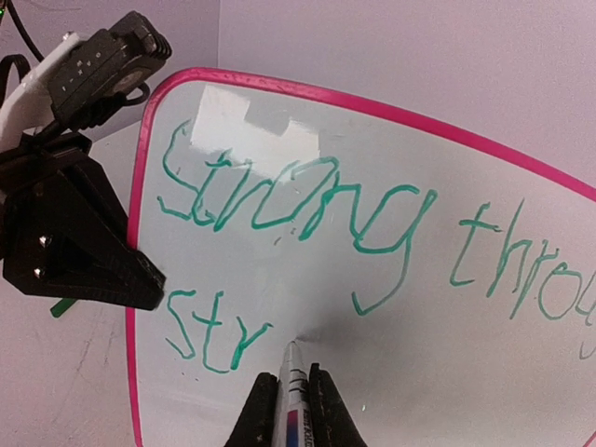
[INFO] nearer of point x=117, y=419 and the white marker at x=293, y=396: The white marker at x=293, y=396.
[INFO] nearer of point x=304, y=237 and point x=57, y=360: Point x=304, y=237.
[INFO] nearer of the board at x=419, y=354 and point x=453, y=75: The board at x=419, y=354.
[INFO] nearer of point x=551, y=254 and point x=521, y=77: Point x=551, y=254.
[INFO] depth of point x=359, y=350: 0.142 metres.
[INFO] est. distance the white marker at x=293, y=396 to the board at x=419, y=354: 0.088 metres.
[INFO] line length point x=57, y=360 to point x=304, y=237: 0.310 metres.
